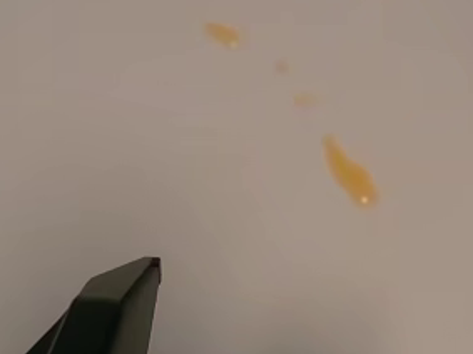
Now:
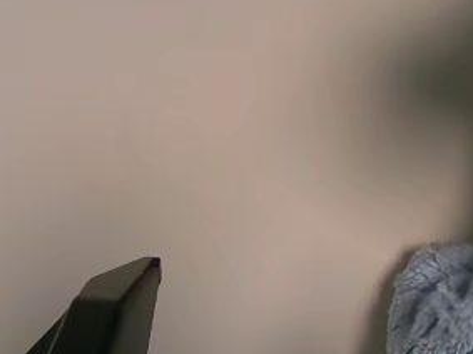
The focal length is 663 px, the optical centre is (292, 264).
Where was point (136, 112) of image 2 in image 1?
out of view
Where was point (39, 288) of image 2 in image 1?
out of view
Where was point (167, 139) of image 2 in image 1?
[13, 189]
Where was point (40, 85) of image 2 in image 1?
out of view
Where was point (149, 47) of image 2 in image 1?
out of view
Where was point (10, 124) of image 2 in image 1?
out of view
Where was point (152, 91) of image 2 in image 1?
out of view
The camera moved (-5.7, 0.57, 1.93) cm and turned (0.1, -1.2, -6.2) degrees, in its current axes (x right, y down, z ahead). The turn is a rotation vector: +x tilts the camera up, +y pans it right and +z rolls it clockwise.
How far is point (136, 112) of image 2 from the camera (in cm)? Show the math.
In image 1: out of view, so can't triangulate
Estimated depth ≈ 25.4 cm
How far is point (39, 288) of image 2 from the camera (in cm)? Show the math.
In image 1: out of view, so can't triangulate
Estimated depth ≈ 23.5 cm
